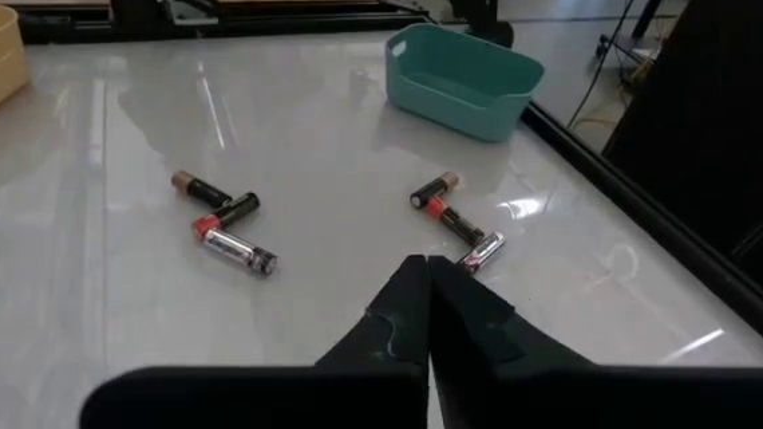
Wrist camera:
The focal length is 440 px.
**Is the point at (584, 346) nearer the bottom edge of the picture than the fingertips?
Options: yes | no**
yes

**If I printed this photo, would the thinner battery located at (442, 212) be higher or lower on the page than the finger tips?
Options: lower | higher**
higher

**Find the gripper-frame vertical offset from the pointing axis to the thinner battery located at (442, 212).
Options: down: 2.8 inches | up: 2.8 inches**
down: 2.8 inches

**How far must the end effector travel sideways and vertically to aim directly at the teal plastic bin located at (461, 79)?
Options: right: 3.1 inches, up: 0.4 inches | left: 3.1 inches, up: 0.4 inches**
right: 3.1 inches, up: 0.4 inches

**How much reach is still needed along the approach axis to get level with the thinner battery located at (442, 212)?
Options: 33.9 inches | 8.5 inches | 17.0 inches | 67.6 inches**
8.5 inches

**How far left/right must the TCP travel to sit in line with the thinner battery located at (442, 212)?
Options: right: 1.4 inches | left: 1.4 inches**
right: 1.4 inches

